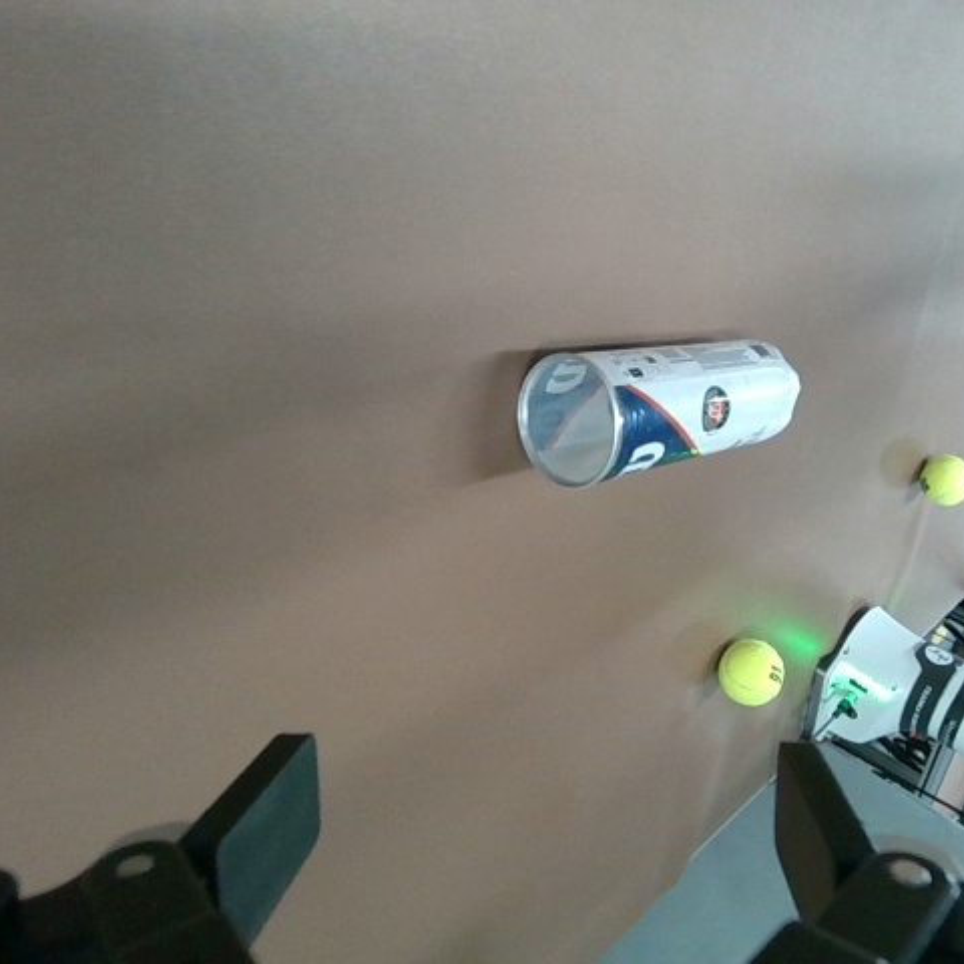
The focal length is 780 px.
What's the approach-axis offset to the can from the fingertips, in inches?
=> Close to 10.1 in.
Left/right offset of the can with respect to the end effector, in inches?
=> 0.8 in right, roughly.
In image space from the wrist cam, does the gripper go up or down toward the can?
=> The answer is up.
